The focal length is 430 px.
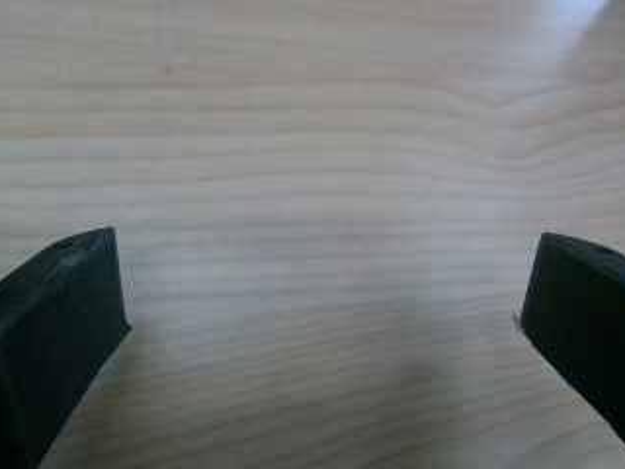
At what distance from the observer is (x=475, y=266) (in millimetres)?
133

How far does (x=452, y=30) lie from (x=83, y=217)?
16.6 cm

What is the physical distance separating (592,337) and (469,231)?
6.1 cm

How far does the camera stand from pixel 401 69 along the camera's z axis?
16.9 cm

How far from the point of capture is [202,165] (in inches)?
5.25

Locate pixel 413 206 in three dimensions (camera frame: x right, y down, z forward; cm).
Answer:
(3.2, -0.9, 13.9)

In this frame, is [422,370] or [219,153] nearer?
[422,370]

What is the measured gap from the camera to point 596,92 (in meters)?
0.18

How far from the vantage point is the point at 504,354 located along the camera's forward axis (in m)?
0.12

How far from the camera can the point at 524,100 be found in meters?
0.17

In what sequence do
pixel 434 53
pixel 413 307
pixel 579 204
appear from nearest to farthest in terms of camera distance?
pixel 413 307, pixel 579 204, pixel 434 53

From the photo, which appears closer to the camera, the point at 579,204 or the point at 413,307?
the point at 413,307

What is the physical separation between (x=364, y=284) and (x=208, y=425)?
0.06 meters

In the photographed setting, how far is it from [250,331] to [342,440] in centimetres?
3.5

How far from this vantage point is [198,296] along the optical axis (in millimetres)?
113

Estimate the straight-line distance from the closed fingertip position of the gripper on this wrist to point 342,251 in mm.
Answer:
16

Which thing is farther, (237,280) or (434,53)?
(434,53)

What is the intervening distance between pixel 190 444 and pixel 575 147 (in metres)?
0.17

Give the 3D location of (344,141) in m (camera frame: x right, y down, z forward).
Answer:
(0.011, -0.032, 0.148)

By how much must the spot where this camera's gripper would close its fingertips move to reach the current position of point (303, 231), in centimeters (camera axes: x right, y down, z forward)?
(-0.5, -0.8, 1.4)

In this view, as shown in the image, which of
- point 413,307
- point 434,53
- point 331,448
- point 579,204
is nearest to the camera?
point 331,448

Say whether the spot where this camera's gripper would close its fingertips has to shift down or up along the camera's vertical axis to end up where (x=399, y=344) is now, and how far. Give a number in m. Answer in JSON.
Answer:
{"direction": "down", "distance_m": 0.022}

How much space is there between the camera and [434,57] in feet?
0.58

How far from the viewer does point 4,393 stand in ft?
0.18

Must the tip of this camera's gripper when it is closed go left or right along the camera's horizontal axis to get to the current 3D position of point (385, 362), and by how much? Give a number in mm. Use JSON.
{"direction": "right", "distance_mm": 18}

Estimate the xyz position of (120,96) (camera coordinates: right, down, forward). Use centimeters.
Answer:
(-6.6, -4.7, 14.1)

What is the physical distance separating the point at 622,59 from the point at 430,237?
5.46 inches
